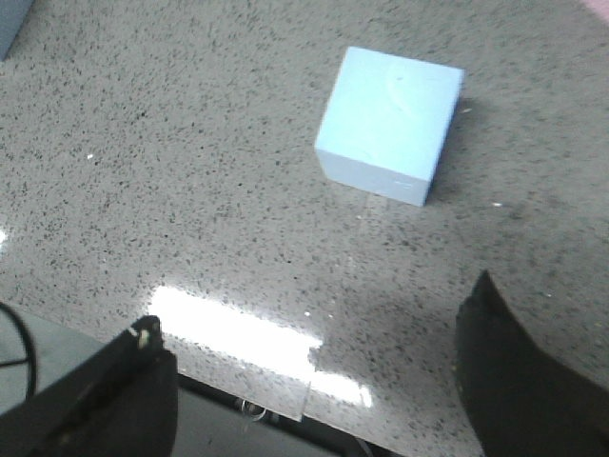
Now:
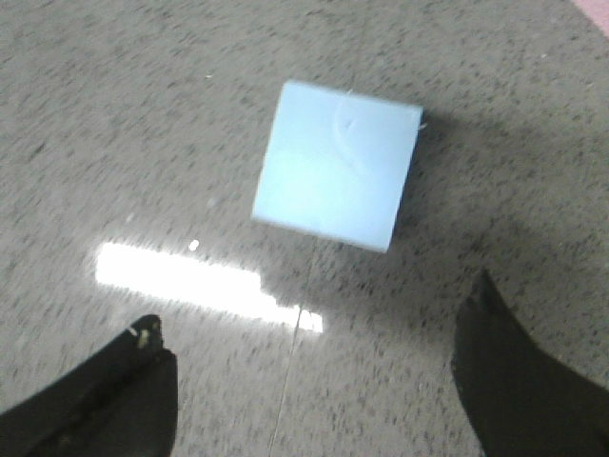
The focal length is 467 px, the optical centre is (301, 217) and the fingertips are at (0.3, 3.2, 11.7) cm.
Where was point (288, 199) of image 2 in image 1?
[345, 135]
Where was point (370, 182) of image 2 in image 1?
[415, 125]
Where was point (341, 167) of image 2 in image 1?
[392, 112]
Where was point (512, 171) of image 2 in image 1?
[549, 151]
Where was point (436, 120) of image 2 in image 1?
[478, 106]
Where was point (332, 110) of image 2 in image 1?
[387, 67]
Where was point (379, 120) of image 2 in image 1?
[425, 77]
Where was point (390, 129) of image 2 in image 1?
[434, 84]
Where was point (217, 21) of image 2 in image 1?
[296, 24]
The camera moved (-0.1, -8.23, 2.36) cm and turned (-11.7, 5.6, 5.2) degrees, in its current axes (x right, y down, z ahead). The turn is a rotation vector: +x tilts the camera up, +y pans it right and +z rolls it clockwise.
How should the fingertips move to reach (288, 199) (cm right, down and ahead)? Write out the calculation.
Same point in image 1: (345, 135)
Lens distortion: small
Without the rotation = (345, 135) rotated by (11.7, -5.6, -5.2) degrees = (288, 30)
Shift in y = 30 - 199 = -169 px
Pixels from centre = 30 - 217 = -187 px
Depth = (focal length * move down - pixels from centre * move ahead) / shift = (467 * (-8.23) - (-187) * 2.36) / (-169) = (-3843.41 - (-441.32)) / (-169) = -3402.09 / (-169) = 20.1 cm
Right of the camera = (x - centre x) * depth / focal length = (288 - 301) * 20.1 / 467 = -0.6 cm
Down from the camera = (y - centre y) * depth / focal length = (199 - 217) * 20.1 / 467 = -0.8 cm
Offset = (right, down, depth) - fingertips = (-0.6, -0.8, 20.1) - (0.3, 3.2, 11.7) = (-0.9, -4.0, 8.4) cm
Would the fingertips close on that exact spot? no
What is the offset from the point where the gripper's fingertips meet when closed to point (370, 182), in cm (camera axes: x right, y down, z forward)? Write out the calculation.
Same point in image 1: (415, 125)
Lens distortion: small
Without the rotation = (415, 125) rotated by (11.7, -5.6, -5.2) degrees = (360, 14)
Shift in y = 14 - 182 = -168 px
Pixels from centre = 14 - 217 = -203 px
Depth = (focal length * move down - pixels from centre * move ahead) / shift = (467 * (-8.23) - (-203) * 2.36) / (-168) = (-3843.41 - (-479.08)) / (-168) = -3364.33 / (-168) = 20.0 cm
Right of the camera = (x - centre x) * depth / focal length = (370 - 301) * 20.0 / 467 = 3.0 cm
Down from the camera = (y - centre y) * depth / focal length = (182 - 217) * 20.0 / 467 = -1.5 cm
Offset = (right, down, depth) - fingertips = (3.0, -1.5, 20.0) - (0.3, 3.2, 11.7) = (2.7, -4.7, 8.3) cm
Would the fingertips close on that exact spot? no
